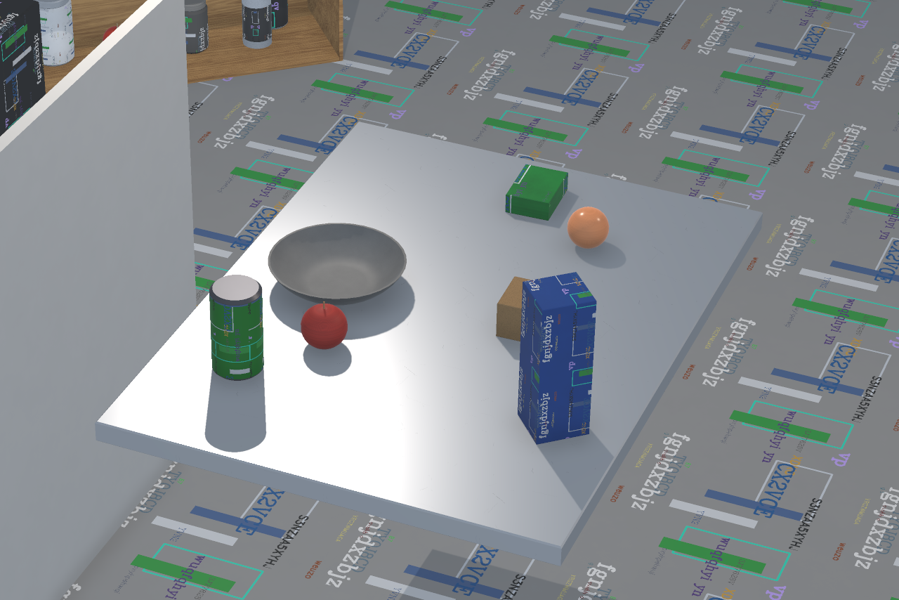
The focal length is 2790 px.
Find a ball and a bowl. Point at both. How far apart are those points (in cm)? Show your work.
Ball: pixel (588, 227), depth ≈ 374.4 cm
Bowl: pixel (337, 263), depth ≈ 373.3 cm
Gap in the image plane ≈ 34.0 cm
Depth gap = 374.4 - 373.3 = 1.1 cm
Distance = √(gap in the image plane² + depth gap²) = √(34.0² + 1.1²) = 34.0 cm
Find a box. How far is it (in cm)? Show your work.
Position in the image: (536, 192)
Opposite edges: (511, 187), (562, 197)
Size in pixels = √((562 - 511)² + (197 - 187)²) = 52 px
Actual size ≈ 7.2 cm
Depth = focal length × actual size / size in pixels = 2790 × 7.2 / 52 = 386.3 cm
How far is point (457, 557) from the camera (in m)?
4.25
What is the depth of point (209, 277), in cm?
487.2
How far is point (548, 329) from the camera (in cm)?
332.0
